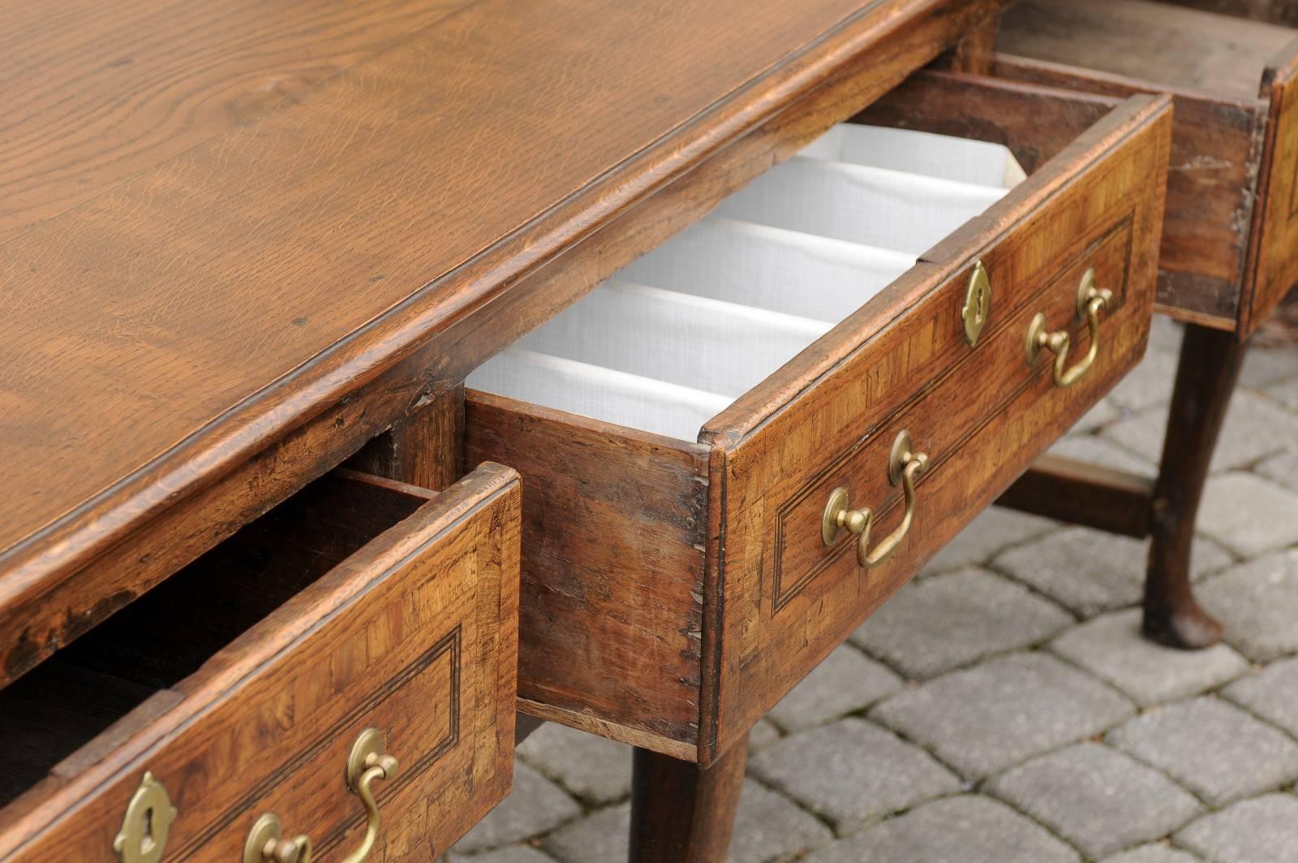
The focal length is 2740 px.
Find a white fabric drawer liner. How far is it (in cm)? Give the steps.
Location: (752, 282)
Edge pixels: (475, 387), (997, 146)
Size in pixels = √((997 − 475)² + (387 − 146)²) = 575 px
True size ≈ 39.2 cm
Distance = focal length × true size ÷ size in pixels = 2740 × 39.2 ÷ 575 = 186.8 cm
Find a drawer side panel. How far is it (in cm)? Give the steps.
Location: (605, 569)
Edge pixels: (564, 413), (652, 746)
Size in pixels = √((652 − 564)² + (746 − 413)²) = 344 px
True size ≈ 19.1 cm
Distance = focal length × true size ÷ size in pixels = 2740 × 19.1 ÷ 344 = 152.1 cm
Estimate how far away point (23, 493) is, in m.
1.310
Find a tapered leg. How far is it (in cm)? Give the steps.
Location: (1188, 486)
Edge pixels: (1167, 642), (1209, 330)
Size in pixels = √((1209 − 1167)² + (642 − 330)²) = 315 px
True size ≈ 28.4 cm
Distance = focal length × true size ÷ size in pixels = 2740 × 28.4 ÷ 315 = 247.0 cm
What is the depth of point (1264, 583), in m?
2.669
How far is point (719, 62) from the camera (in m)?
1.757
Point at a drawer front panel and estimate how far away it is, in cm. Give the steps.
Location: (927, 400)
Edge pixels: (704, 744), (1166, 104)
Size in pixels = √((1166 − 704)² + (744 − 104)²) = 789 px
True size ≈ 47.0 cm
Distance = focal length × true size ÷ size in pixels = 2740 × 47.0 ÷ 789 = 163.2 cm
